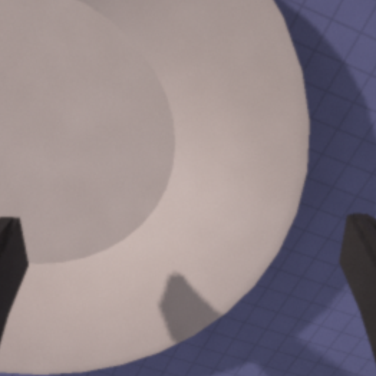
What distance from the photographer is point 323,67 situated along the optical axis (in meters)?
0.14

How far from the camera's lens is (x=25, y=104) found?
0.14m

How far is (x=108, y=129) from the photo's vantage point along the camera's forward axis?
0.14 meters

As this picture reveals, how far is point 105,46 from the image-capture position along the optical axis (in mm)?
128

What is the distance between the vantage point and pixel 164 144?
14.3 cm

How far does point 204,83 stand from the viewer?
128 mm

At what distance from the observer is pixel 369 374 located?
20.0cm

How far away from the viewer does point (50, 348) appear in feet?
0.55
